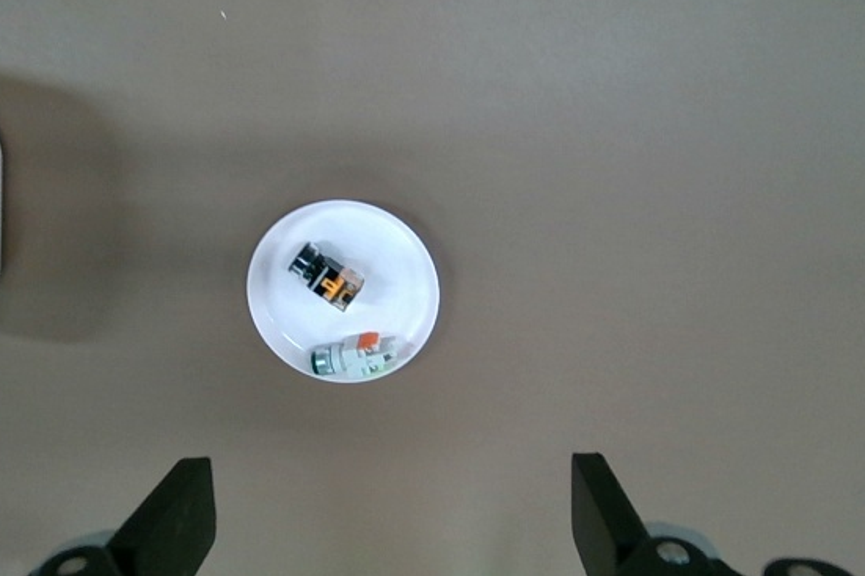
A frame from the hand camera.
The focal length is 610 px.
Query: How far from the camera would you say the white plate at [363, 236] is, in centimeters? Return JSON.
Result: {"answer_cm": 57.7}
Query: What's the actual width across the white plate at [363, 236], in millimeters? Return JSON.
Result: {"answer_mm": 182}
